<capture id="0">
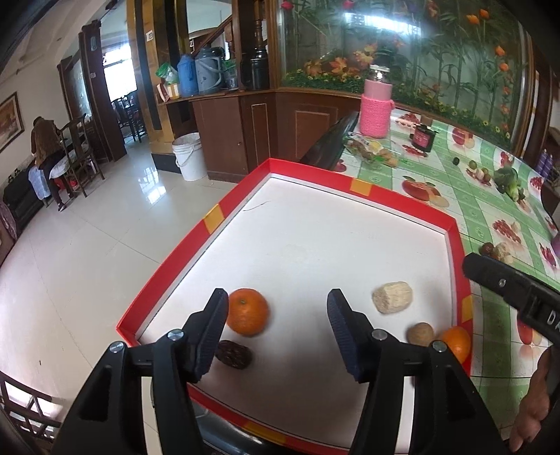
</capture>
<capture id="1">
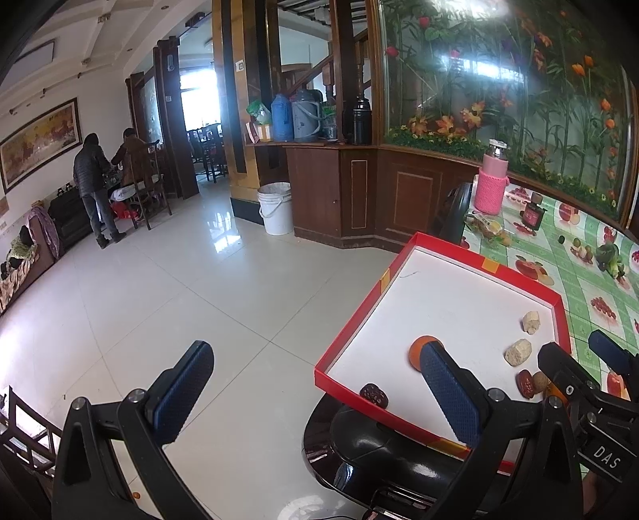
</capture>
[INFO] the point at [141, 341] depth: 1.124 meters.
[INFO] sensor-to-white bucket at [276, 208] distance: 1.845 meters.
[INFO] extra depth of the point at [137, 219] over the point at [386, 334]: 2.260 meters.
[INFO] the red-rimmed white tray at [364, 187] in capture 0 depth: 0.242 meters.
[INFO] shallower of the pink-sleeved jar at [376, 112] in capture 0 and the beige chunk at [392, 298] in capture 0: The beige chunk.
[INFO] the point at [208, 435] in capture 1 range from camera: 0.755 meters.
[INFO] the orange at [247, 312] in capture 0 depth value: 0.132 meters.
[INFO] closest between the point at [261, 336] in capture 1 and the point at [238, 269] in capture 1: The point at [261, 336] in capture 1.
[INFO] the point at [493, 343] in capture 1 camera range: 0.212 meters.
